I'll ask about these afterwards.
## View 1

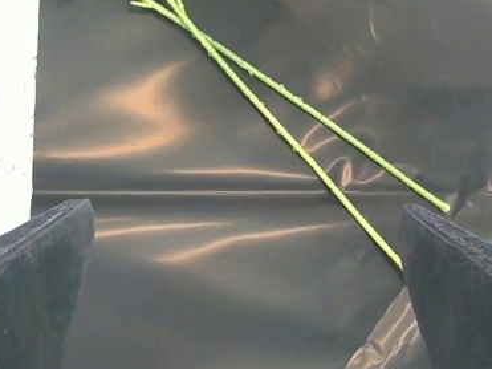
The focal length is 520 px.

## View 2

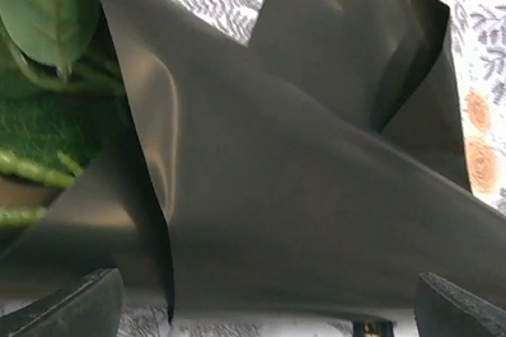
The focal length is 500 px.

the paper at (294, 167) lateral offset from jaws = 1.0 centimetres to the right
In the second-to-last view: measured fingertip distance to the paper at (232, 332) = 26.7 centimetres
